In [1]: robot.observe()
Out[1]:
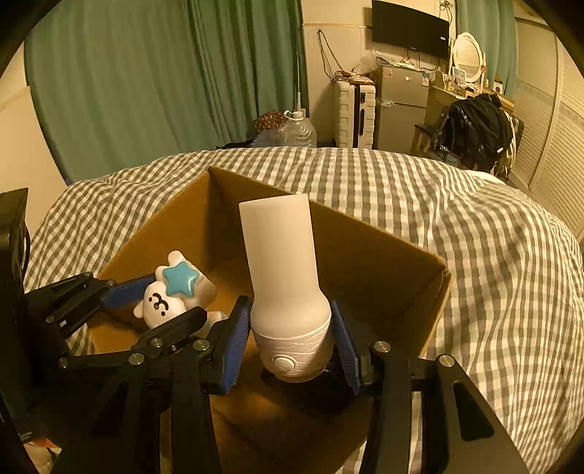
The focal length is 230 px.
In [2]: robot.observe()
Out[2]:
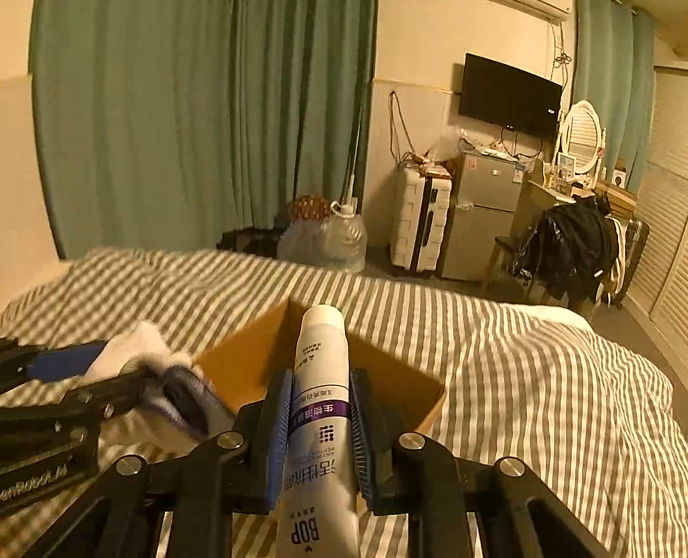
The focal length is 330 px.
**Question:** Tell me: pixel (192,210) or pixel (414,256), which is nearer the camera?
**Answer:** pixel (192,210)

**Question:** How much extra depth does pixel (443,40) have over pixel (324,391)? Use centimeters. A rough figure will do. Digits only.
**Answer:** 156

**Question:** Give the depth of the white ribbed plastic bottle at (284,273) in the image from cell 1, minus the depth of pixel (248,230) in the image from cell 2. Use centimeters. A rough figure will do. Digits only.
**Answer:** -223

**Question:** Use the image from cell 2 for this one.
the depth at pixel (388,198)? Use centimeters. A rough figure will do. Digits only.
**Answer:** 221

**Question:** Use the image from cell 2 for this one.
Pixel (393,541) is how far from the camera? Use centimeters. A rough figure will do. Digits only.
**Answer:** 24

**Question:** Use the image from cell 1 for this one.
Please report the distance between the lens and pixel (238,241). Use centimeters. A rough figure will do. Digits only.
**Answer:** 27

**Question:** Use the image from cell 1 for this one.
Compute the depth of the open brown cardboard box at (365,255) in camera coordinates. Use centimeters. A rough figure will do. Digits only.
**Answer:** 14

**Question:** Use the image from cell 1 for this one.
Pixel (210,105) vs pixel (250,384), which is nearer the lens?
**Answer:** pixel (250,384)

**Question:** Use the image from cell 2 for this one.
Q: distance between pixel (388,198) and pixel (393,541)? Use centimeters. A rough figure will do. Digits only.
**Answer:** 214

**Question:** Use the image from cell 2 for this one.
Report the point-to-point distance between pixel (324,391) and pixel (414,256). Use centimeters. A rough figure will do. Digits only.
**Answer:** 191

